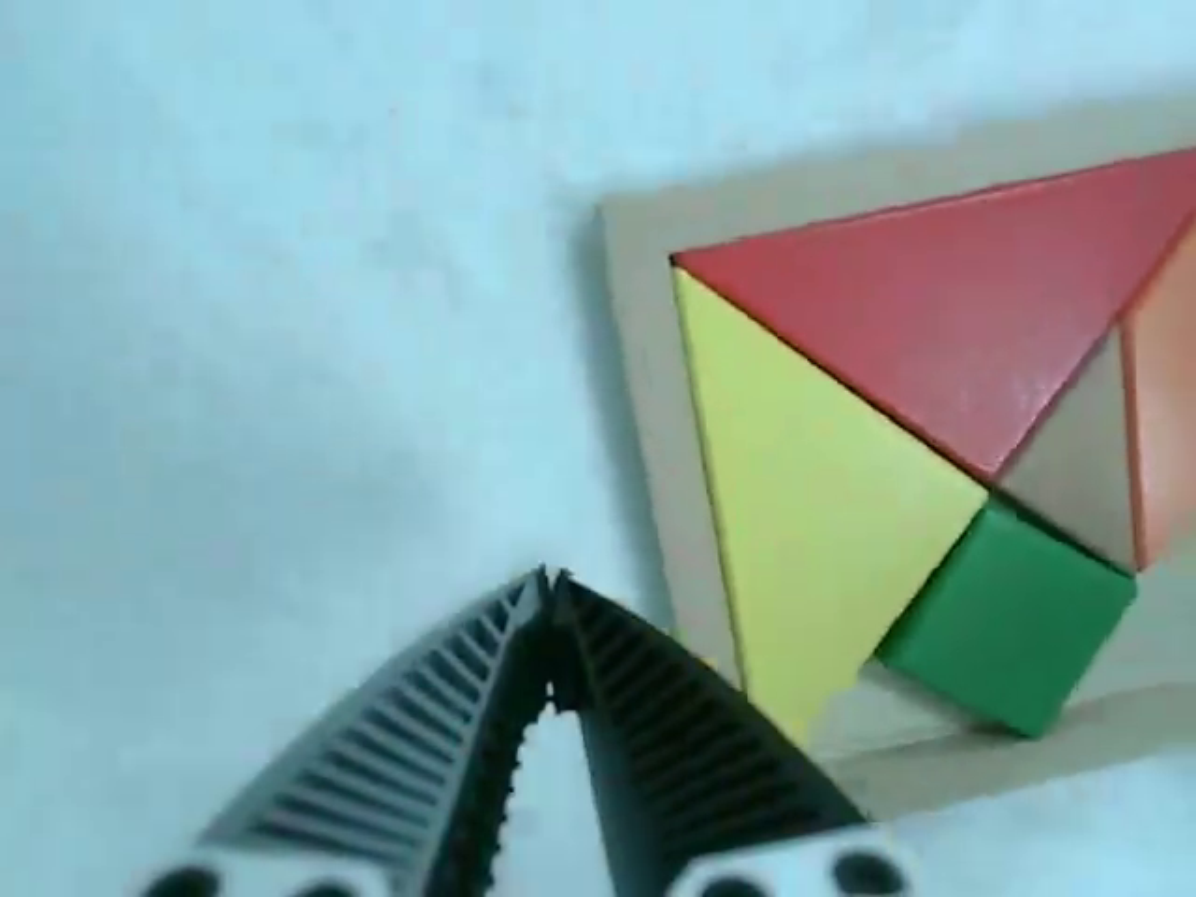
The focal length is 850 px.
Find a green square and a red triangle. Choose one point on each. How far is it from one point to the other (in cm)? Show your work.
Green square: at (1015, 615), depth ≈ 15.0 cm
Red triangle: at (957, 309), depth ≈ 13.8 cm
Offset in the image plane ≈ 5.4 cm
Depth offset = 15.0 − 13.8 = 1.2 cm
Total distance = √(offset in the image plane² + depth offset²) = √(5.4² + 1.2²) = 5.5 cm
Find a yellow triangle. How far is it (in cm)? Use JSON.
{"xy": [841, 512], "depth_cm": 14.4}
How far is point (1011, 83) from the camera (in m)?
0.132
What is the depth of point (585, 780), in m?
0.156
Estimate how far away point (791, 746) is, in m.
0.095
